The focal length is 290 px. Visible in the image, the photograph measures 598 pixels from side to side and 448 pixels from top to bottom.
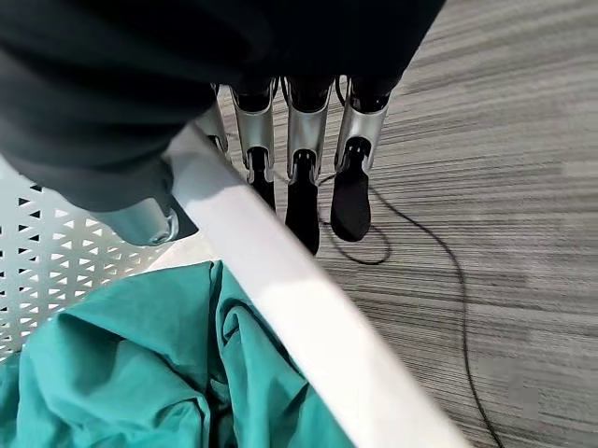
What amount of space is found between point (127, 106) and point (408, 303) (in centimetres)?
78.4

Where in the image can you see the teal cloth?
(121, 374)

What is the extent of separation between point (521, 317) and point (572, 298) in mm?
93

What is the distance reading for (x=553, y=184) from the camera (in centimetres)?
63.5

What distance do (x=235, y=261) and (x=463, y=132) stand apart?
0.887 metres

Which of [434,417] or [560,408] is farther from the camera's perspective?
[560,408]

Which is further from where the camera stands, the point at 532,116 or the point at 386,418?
the point at 532,116

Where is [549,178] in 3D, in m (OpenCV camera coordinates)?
(0.577, -0.130, 0.641)

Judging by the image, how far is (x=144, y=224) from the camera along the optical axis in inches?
3.09

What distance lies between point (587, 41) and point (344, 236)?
99.4 cm

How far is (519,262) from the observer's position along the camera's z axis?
0.633 metres

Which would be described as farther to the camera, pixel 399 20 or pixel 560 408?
pixel 560 408

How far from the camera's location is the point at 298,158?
0.466ft

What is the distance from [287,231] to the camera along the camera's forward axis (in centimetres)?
8.2

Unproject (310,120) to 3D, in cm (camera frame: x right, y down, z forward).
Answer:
(1.1, -5.1, 12.9)

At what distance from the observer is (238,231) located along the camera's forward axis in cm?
8.2

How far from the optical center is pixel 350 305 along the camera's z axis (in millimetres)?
74

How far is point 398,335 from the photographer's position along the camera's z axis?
2.387 feet
